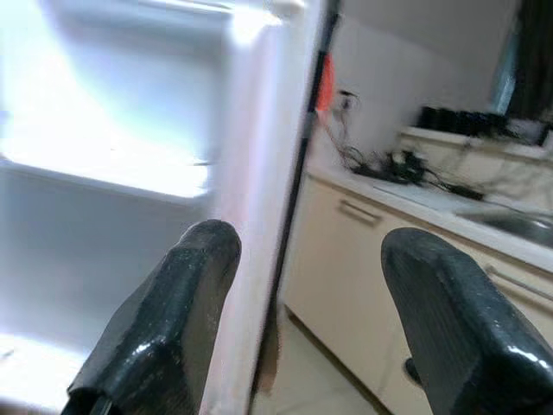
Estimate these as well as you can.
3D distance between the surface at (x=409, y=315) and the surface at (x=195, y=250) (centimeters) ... 5.4
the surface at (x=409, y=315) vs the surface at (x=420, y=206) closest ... surface at (x=409, y=315)
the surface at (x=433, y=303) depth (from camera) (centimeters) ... 7.1
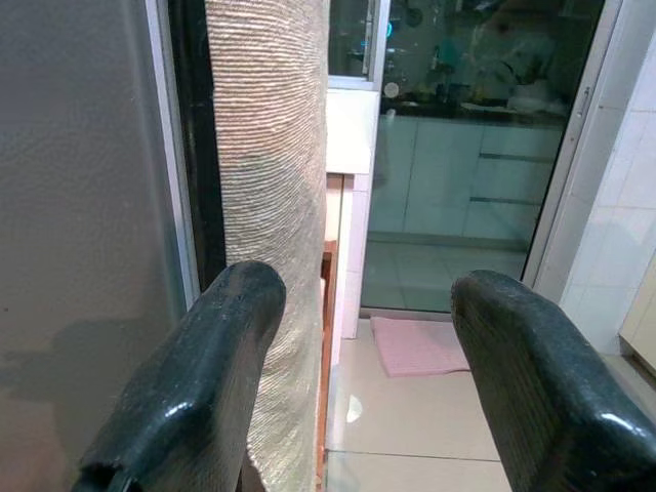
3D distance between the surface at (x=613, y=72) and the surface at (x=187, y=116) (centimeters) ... 130.5
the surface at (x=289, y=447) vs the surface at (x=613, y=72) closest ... surface at (x=289, y=447)
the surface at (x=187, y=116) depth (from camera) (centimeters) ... 13.1
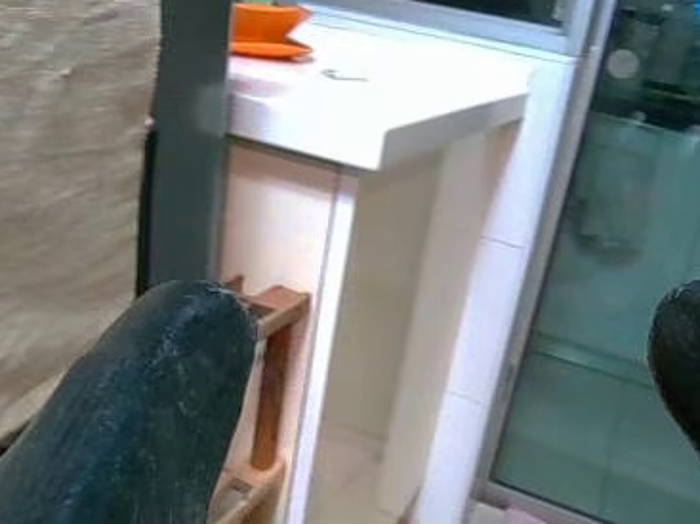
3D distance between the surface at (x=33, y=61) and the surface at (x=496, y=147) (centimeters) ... 76.5
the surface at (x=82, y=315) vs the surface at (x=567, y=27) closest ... surface at (x=82, y=315)
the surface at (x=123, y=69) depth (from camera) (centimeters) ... 39.5
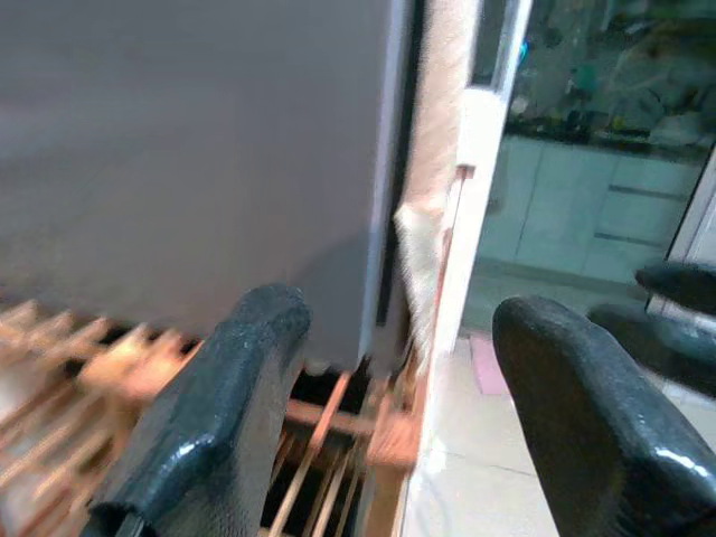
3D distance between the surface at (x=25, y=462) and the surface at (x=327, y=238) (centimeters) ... 47.9
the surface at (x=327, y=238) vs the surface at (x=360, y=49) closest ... surface at (x=360, y=49)
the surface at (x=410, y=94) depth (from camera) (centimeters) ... 32.4
